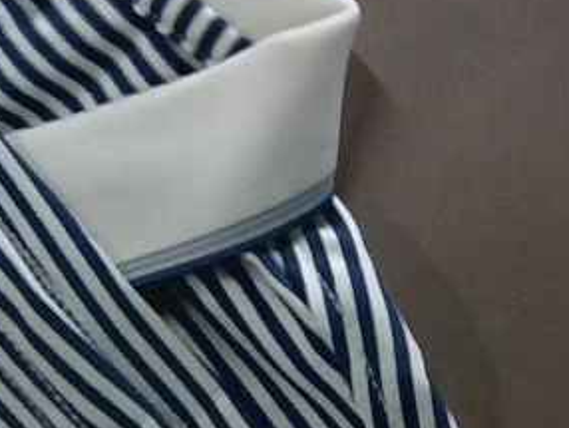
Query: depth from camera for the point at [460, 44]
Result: I'd estimate 19.2 cm.
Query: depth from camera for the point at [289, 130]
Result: I'd estimate 19.0 cm.
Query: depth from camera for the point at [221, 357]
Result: I'd estimate 19.7 cm.
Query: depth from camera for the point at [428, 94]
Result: I'd estimate 19.1 cm.
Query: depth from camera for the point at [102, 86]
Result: I'd estimate 20.3 cm.
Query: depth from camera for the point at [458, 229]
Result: I'd estimate 18.6 cm.
